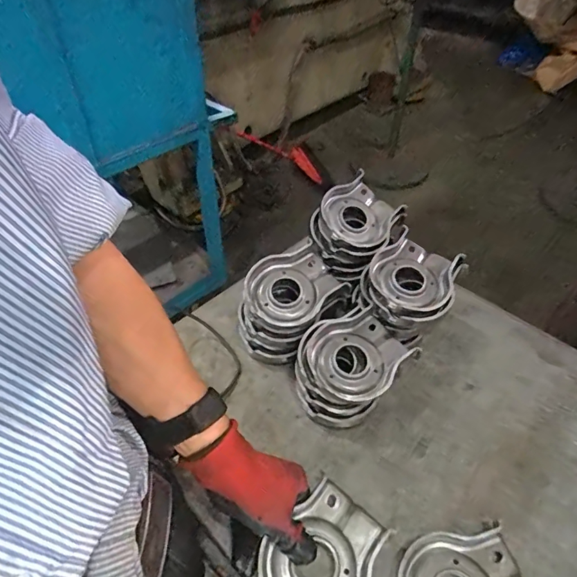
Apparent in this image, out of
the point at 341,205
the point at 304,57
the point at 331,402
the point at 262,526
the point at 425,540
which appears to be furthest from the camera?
the point at 304,57

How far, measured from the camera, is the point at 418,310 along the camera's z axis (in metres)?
0.515

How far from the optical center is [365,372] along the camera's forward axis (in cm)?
50.6

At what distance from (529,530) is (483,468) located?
68mm

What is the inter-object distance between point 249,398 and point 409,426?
0.198 m

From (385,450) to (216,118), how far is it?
1.009 m

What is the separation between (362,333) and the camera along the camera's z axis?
538 millimetres

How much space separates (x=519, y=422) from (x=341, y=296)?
26.6cm

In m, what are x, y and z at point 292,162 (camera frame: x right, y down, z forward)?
(0.020, -0.650, 2.192)

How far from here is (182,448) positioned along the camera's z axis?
35.4 centimetres

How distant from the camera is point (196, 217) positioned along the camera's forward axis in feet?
6.265

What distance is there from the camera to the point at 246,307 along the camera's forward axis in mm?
549

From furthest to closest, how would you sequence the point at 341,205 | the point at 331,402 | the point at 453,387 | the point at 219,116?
the point at 219,116 > the point at 341,205 > the point at 453,387 > the point at 331,402

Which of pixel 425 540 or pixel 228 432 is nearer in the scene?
pixel 228 432

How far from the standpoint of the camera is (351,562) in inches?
15.87

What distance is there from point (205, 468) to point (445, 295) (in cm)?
35.0

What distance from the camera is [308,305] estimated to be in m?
0.557

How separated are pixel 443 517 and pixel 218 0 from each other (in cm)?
195.7

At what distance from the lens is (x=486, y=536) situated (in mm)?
413

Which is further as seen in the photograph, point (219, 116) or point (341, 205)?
point (219, 116)

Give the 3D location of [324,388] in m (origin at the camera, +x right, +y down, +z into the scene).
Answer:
(0.041, 0.114, 0.485)

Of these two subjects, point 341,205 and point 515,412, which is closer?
point 515,412

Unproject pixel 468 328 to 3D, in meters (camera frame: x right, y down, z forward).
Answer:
(0.265, 0.059, 0.629)
